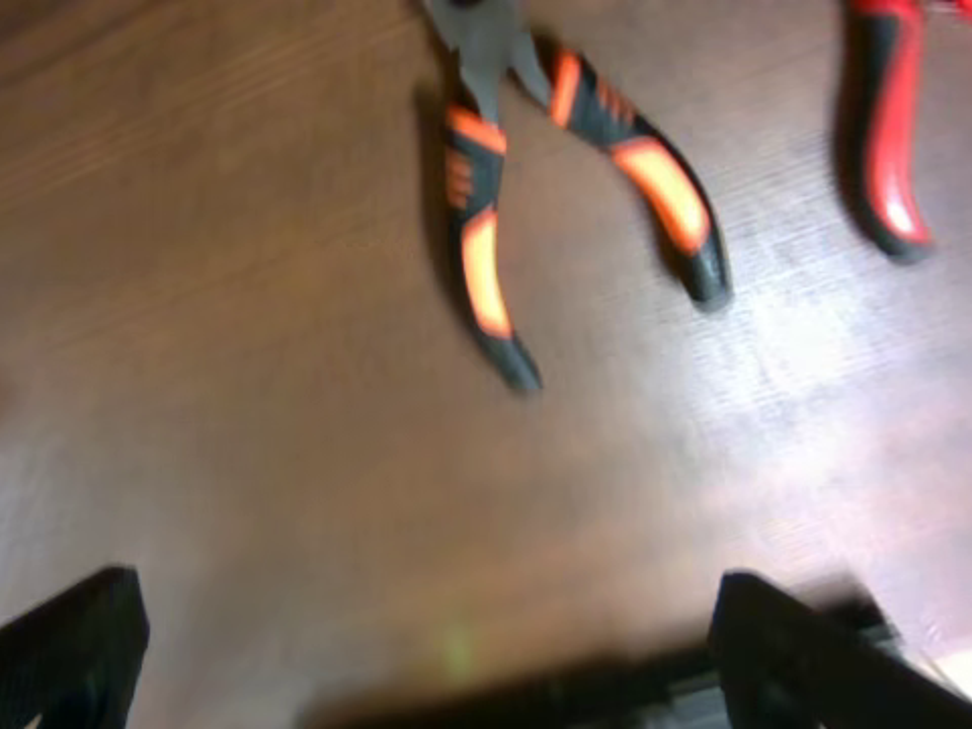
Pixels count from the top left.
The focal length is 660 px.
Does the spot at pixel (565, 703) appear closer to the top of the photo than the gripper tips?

no

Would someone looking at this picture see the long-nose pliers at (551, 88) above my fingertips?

yes

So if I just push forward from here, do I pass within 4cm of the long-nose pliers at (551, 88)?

no

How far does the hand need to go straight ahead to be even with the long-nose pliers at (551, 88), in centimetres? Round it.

12

